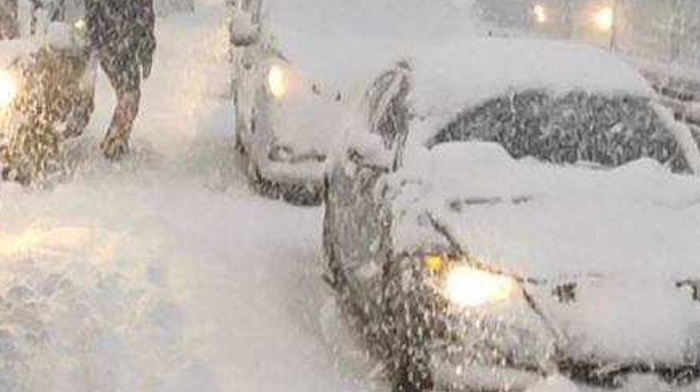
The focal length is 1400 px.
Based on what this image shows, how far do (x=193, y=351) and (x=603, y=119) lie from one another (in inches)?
93.3

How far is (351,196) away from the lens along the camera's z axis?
7638mm

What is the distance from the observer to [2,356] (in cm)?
665

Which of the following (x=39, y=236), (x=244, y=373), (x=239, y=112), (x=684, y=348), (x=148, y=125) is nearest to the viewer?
(x=684, y=348)

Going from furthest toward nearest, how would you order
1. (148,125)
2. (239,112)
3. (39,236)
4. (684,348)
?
1. (148,125)
2. (239,112)
3. (39,236)
4. (684,348)

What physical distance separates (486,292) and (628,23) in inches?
646

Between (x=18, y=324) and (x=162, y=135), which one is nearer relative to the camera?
(x=18, y=324)

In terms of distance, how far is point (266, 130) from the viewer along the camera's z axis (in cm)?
1099

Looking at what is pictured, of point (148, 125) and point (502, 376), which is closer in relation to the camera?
point (502, 376)

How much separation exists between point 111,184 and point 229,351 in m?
4.91

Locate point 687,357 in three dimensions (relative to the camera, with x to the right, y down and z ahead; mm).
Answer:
(1310, 627, 5462)

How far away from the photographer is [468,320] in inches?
223

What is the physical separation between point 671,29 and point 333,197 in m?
12.0

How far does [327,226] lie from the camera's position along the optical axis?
8.42m

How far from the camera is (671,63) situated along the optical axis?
16851mm

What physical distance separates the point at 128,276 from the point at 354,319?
5.14 ft

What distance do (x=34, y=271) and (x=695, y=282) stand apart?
4201 mm

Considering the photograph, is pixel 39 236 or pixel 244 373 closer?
pixel 244 373

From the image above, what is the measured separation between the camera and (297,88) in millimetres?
10805

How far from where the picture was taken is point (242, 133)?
12622 millimetres

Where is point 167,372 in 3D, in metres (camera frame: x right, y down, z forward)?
(-0.84, 0.81, 6.44)

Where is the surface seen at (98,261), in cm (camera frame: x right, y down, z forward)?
(-154, 40, 858)

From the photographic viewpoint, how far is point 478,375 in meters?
5.65
